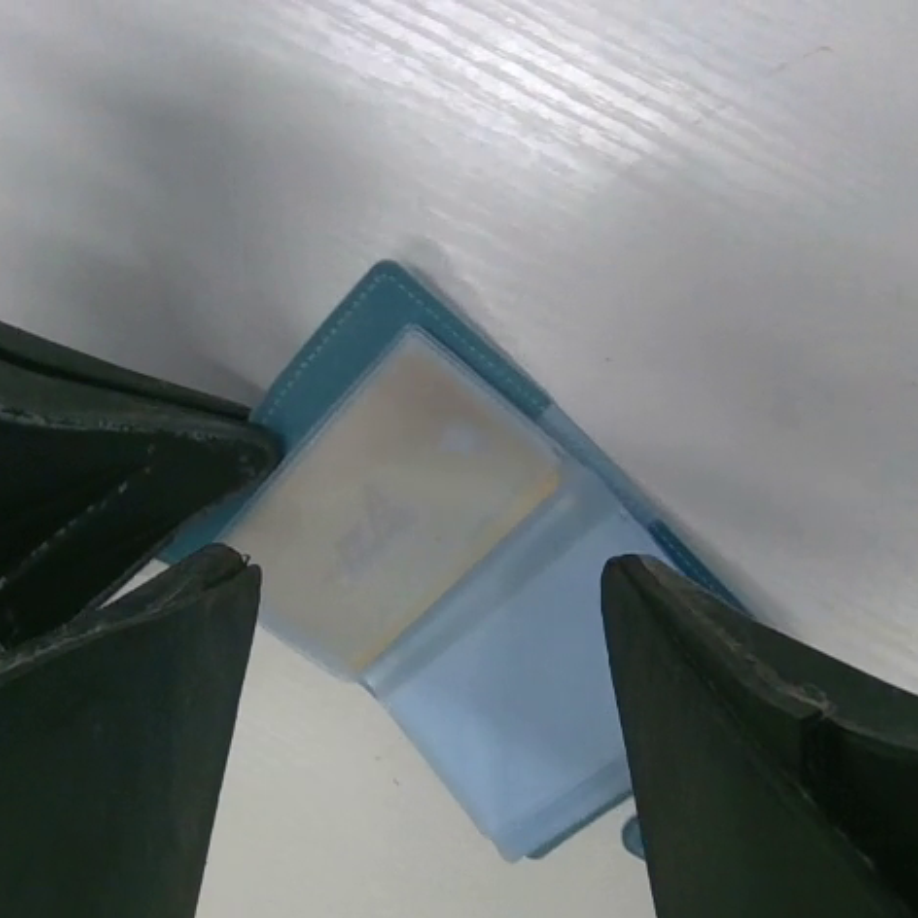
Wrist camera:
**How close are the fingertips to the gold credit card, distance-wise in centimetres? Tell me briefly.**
7.5 cm in a straight line.

